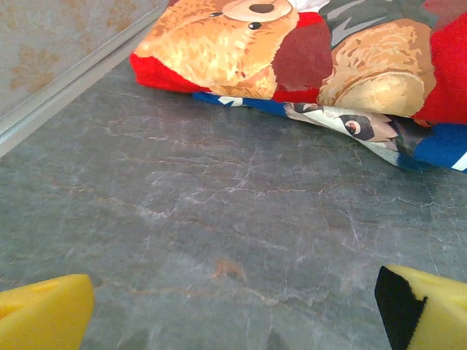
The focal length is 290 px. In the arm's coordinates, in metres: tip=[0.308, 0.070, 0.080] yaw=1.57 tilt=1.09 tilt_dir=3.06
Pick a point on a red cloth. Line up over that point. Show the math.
Red cloth: at (445, 102)
Going straight down, the gripper lands at: (216, 321)
Gap right in the image: about 0.114 m
Gap up in the image: about 0.094 m
Image right, in the arm's axes = (cos(yaw), sin(yaw)) = (cos(1.57), sin(1.57)) = (0.001, 1.000)
Image up, in the arm's axes = (-sin(yaw), cos(yaw)) = (-1.000, 0.001)
Move = gap right * image right + gap up * image up = 0.114 * (0.001, 1.000) + 0.094 * (-1.000, 0.001) = (-0.094, 0.114) m
New position = tip + move = (0.308, 0.070) + (-0.094, 0.114) = (0.214, 0.184) m
Distance to move = sqrt((-0.094)^2 + 0.114^2) = 0.148 m
Already lined up (within 0.02 m)? 0.148 >= 0.02, so no
